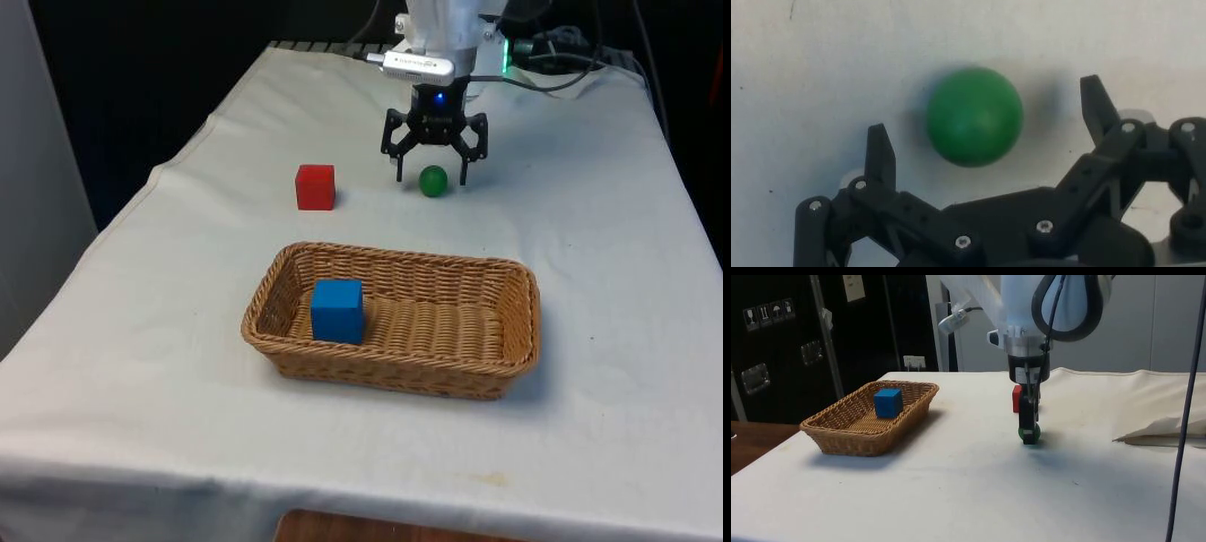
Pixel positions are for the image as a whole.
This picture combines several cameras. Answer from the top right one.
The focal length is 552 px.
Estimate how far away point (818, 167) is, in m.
0.28
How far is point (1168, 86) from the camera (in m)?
0.26
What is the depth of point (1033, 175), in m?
0.29
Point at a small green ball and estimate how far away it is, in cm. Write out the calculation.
Position in the image: (973, 116)
Opposite edges: (951, 161), (996, 72)
Size in pixels = sqrt((996 - 951)^2 + (161 - 72)^2) = 100 px
True size ≈ 4.1 cm
Depth = focal length * true size / size in pixels = 552 * 4.1 / 100 = 22.6 cm
